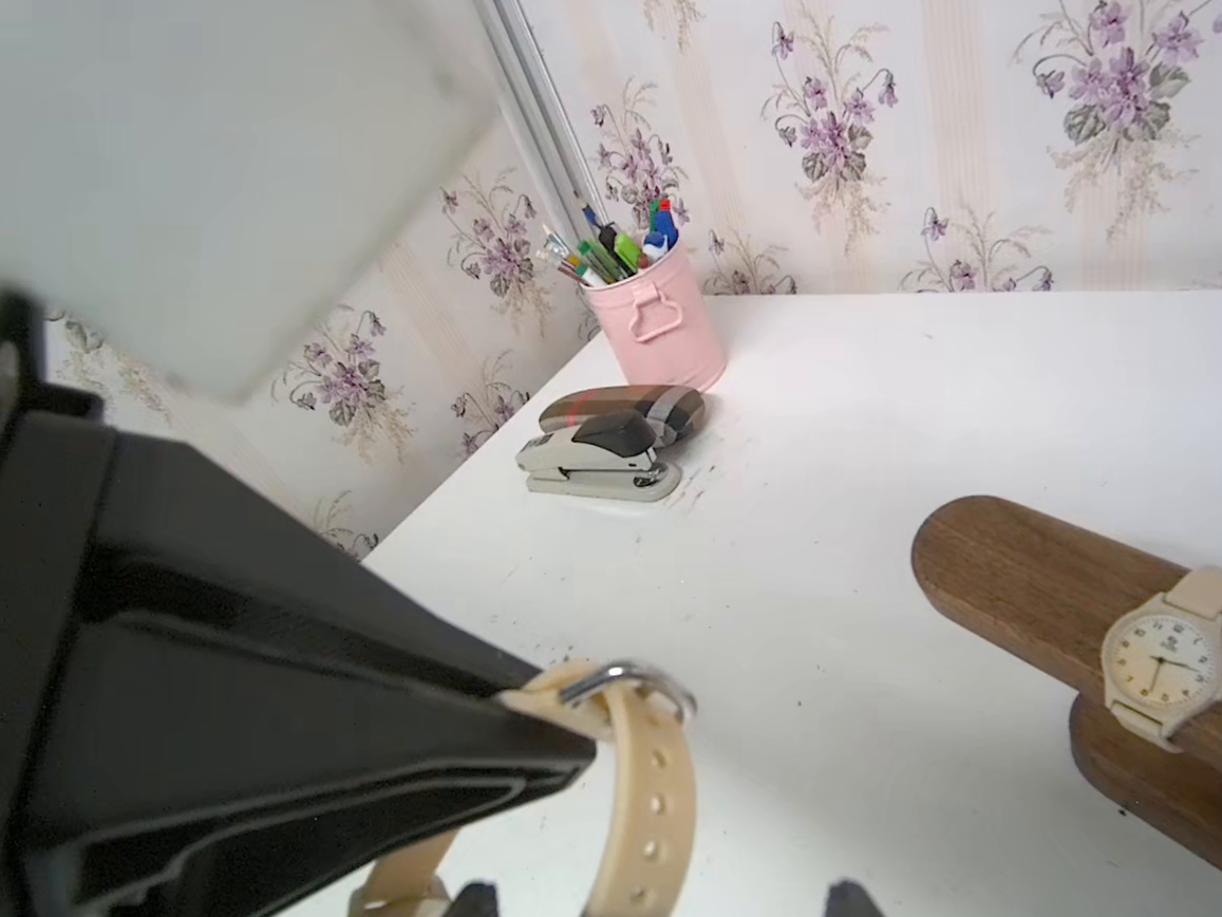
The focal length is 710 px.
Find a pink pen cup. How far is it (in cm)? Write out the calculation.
Position in the image: (652, 316)
Opposite edges: (615, 353), (705, 310)
Apparent size = √((705 − 615)² + (353 − 310)²) = 100 px
Physical size ≈ 8.2 cm
Depth = focal length × physical size / apparent size = 710 × 8.2 / 100 = 58.2 cm
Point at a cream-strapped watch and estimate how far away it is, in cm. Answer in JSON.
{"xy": [1165, 641], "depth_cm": 21.9}
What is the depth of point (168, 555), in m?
0.086
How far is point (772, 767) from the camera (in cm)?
34.7
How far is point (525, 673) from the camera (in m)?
0.118
